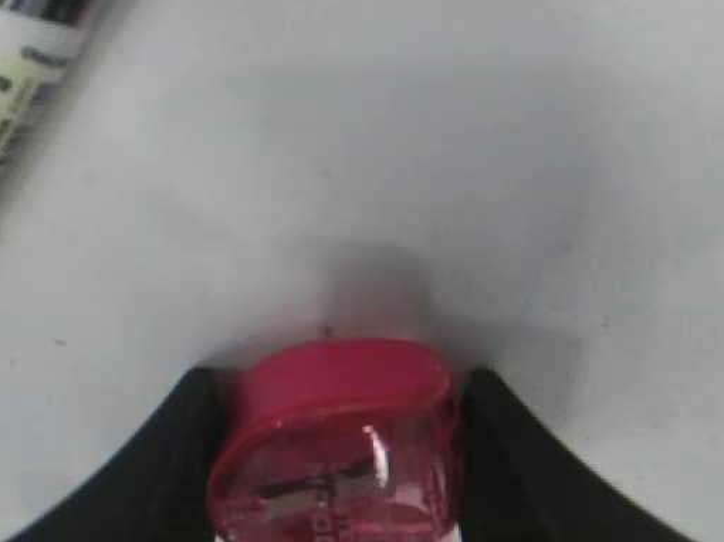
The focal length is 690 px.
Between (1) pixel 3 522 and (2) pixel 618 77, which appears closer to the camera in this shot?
(2) pixel 618 77

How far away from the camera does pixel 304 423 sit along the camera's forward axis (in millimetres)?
101

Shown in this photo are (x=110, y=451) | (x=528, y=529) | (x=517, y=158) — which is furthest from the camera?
(x=110, y=451)

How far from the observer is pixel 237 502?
0.11 m

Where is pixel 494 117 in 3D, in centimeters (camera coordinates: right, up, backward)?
(1.9, 2.2, -9.8)

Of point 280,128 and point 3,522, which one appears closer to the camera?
point 280,128

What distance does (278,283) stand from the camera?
110mm

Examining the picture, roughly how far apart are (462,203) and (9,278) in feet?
0.23

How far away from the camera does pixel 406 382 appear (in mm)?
104

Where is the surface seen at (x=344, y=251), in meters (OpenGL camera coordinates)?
(-0.003, 0.003, -0.107)

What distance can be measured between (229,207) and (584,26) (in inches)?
2.19

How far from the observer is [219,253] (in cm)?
10.7

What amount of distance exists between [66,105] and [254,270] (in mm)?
36

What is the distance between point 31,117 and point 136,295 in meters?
0.03

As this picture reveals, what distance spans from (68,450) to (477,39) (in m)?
0.10

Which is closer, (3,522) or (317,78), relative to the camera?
(317,78)

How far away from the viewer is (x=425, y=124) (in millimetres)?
99

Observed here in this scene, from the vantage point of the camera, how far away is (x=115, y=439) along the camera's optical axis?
12.3 centimetres

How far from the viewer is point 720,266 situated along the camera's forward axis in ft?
0.36

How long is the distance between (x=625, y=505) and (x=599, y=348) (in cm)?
4.1

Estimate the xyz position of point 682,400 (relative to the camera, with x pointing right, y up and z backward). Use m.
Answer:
(0.054, -0.022, -0.121)

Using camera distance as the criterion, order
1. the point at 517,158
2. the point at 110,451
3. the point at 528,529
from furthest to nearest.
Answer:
the point at 110,451 > the point at 517,158 > the point at 528,529

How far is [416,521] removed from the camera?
0.11 metres
